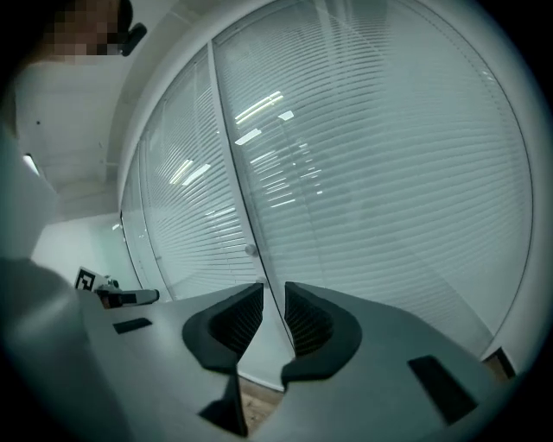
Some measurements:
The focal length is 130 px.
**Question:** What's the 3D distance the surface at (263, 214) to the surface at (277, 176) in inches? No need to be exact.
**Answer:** 5 in.

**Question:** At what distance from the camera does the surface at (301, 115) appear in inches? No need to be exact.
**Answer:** 12 in.

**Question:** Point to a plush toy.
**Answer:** No plush toy visible.

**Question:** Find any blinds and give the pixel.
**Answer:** (381, 155)

